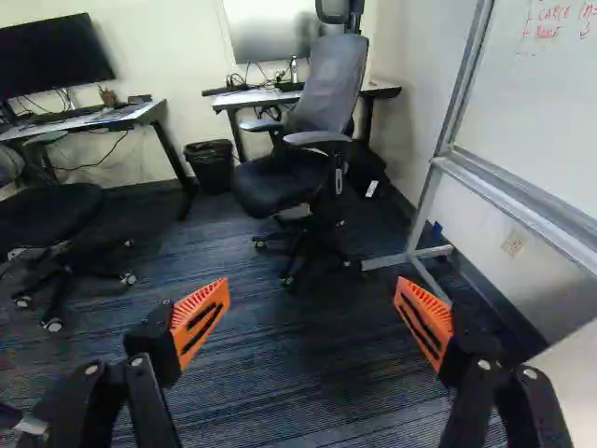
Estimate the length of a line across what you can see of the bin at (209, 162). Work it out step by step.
Physical size ≈ 43.9 cm
Opposite edges: (207, 141), (213, 194)
Size in pixels = √((213 - 207)² + (194 - 141)²) = 53 px
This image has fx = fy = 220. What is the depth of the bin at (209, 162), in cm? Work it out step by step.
Distance from the camera = focal length · physical size / size in pixels = 220 · 43.9 / 53 = 182.2 cm
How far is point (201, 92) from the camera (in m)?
1.673
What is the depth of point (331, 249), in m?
1.326
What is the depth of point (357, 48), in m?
0.811
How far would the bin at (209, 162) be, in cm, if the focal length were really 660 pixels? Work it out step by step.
Distance from the camera = focal length · physical size / size in pixels = 660 · 43.9 / 53 = 546.7 cm
